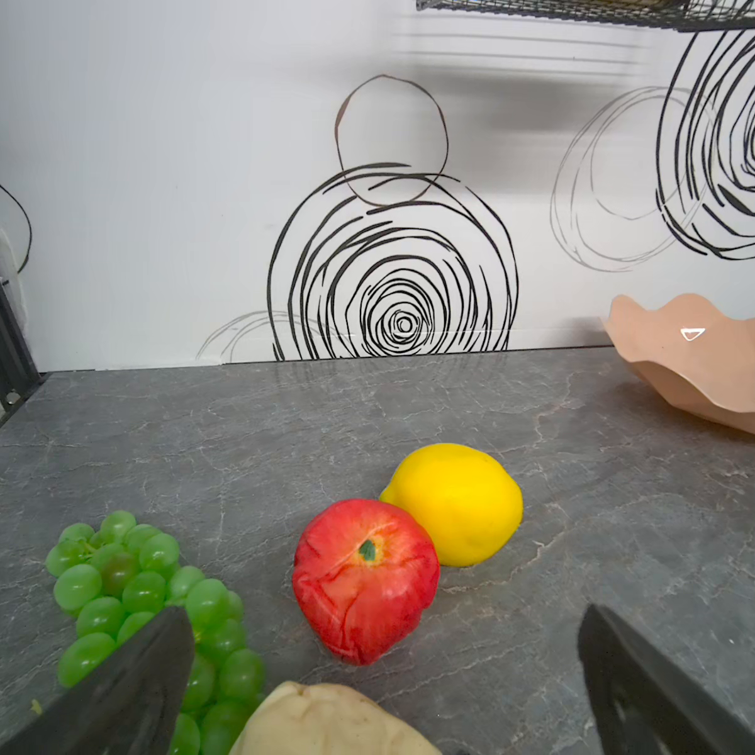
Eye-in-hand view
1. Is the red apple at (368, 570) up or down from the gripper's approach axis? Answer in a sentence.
In the gripper's frame, pointing straight at the red apple at (368, 570) requires the gripper to move down.
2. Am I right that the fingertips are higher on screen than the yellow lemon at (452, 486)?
No.
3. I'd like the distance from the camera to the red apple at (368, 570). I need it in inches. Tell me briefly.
Approximately 7.3 in.
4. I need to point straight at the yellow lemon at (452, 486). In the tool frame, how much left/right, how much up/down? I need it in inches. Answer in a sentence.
Aligning the claw with the yellow lemon at (452, 486) in the end effector's frame takes 1.6 in to the right and 2.8 in down.
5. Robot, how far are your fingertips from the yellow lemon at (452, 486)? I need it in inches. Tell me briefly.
roughly 6.1 in
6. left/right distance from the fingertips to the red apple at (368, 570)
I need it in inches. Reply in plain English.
Roughly 0.3 in to the left for the red apple at (368, 570).
